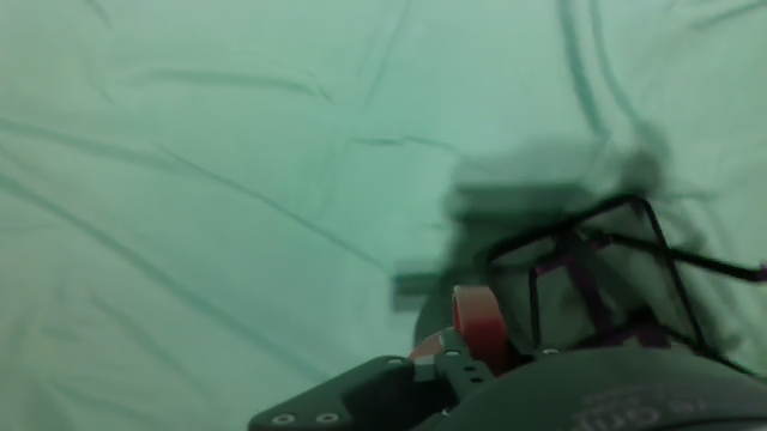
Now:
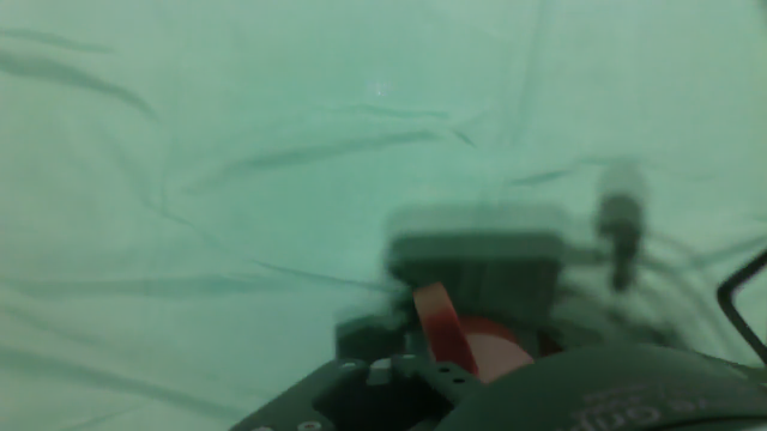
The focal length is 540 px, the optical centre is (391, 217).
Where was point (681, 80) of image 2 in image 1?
[493, 96]
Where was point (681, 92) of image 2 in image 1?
[491, 105]
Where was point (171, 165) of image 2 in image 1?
[114, 62]
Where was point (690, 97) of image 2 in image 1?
[497, 110]
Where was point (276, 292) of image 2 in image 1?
[171, 173]
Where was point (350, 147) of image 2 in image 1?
[244, 82]
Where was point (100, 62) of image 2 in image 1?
out of view
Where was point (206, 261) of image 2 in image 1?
[126, 138]
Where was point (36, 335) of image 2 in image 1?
[1, 159]
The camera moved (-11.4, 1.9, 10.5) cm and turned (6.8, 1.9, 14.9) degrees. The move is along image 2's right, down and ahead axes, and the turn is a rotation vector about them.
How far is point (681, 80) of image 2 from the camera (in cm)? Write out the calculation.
Same point in image 1: (493, 96)
Lens distortion: small
Corrected for the turn = (493, 96) rotated by (-6.8, -1.9, -14.9) degrees = (447, 142)
Disparity in x = 447 − 681 = -234 px
Pixels from centre = 447 − 391 = 56 px
Depth = (focal length × move right − pixels from centre × move ahead) / disparity = (540 × (-11.4) − 56 × 10.5) / (-234) = (-6156 − 588) / (-234) = -6744 / (-234) = 28.8 cm
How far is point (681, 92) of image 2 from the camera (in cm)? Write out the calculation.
Same point in image 1: (491, 105)
Lens distortion: small
Corrected for the turn = (491, 105) rotated by (-6.8, -1.9, -14.9) degrees = (448, 151)
Disparity in x = 448 − 681 = -233 px
Pixels from centre = 448 − 391 = 57 px
Depth = (focal length × move right − pixels from centre × move ahead) / disparity = (540 × (-11.4) − 57 × 10.5) / (-233) = (-6156 − 598.5) / (-233) = -6754.5 / (-233) = 29.0 cm
